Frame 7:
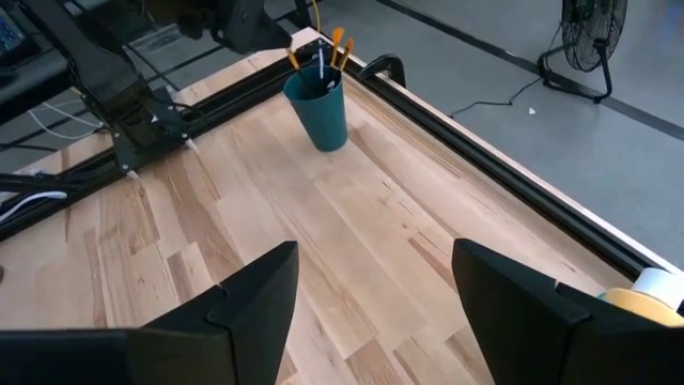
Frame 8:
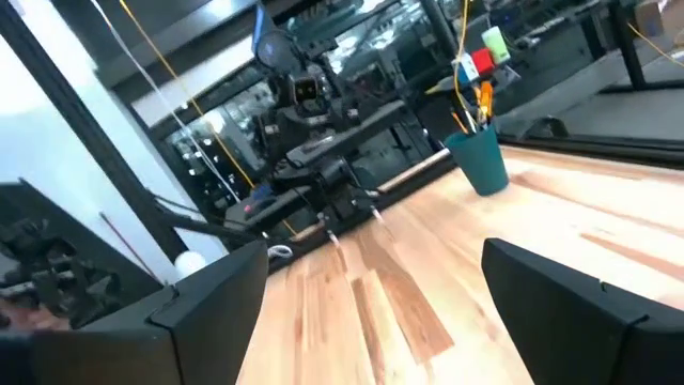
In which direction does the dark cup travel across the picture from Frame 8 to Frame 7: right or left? left
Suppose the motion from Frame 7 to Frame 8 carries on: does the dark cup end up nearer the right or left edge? right
